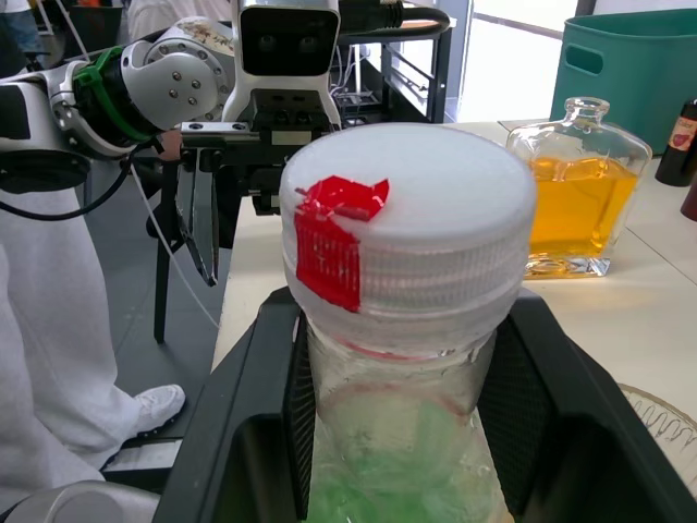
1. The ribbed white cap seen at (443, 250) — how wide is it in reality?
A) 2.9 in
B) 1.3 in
B
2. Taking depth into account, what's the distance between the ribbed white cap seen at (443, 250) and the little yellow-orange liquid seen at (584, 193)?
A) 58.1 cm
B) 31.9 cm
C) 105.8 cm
B
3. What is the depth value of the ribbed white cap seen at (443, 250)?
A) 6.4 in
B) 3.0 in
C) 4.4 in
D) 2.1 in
D
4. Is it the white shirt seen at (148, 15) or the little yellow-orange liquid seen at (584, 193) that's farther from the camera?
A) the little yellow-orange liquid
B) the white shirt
B
